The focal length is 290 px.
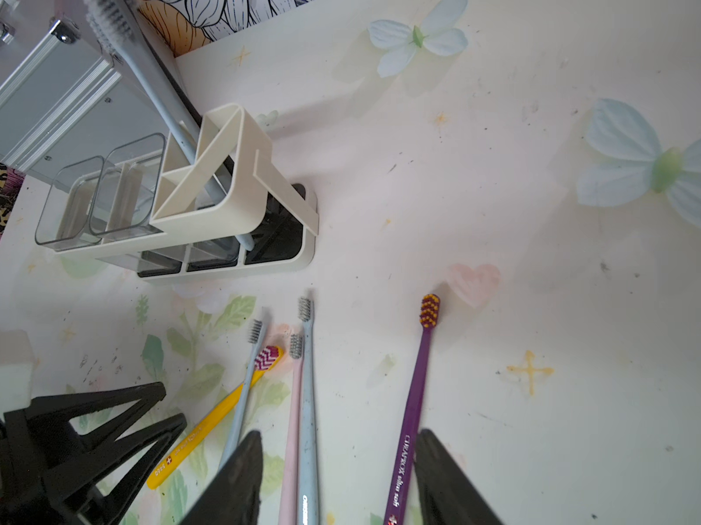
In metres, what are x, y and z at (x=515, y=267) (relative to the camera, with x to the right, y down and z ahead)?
(0.122, 0.004, 0.226)

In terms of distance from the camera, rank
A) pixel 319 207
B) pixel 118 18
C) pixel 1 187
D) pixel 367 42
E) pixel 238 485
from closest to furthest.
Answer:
pixel 238 485 < pixel 118 18 < pixel 319 207 < pixel 367 42 < pixel 1 187

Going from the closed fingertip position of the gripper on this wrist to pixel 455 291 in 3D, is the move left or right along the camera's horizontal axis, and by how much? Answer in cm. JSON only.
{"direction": "right", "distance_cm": 8.5}

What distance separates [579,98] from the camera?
9.77 inches

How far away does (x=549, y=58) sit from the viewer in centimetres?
26.7

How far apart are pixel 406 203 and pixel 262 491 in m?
0.261

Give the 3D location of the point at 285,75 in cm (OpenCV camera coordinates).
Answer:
(-8.4, -22.2, 38.0)

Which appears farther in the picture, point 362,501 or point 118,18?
point 362,501

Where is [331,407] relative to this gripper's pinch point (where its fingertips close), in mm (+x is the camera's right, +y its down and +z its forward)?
(-13, 57, 145)

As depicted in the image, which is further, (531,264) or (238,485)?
(531,264)

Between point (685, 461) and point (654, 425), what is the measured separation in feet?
0.062

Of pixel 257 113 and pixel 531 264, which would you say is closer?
pixel 531 264

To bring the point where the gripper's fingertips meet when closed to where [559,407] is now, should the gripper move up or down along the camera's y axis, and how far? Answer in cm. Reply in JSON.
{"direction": "down", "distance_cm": 3.3}

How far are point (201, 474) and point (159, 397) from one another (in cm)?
8.1

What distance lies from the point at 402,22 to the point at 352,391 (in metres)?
0.364

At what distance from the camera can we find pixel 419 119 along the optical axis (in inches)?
11.53

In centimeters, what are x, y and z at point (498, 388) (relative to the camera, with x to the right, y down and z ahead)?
(10.2, 8.2, 20.5)

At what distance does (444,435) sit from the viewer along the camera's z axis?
0.207 m

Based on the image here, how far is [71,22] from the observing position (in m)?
0.257

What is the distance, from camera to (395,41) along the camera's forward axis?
0.333 meters

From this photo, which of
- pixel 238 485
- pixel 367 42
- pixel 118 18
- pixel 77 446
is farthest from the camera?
pixel 367 42

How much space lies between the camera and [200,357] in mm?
295

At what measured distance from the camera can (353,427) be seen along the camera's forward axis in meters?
0.228

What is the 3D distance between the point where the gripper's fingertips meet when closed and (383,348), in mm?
149

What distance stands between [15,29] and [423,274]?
464 mm

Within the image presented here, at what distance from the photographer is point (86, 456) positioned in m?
0.169

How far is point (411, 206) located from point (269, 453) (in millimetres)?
235
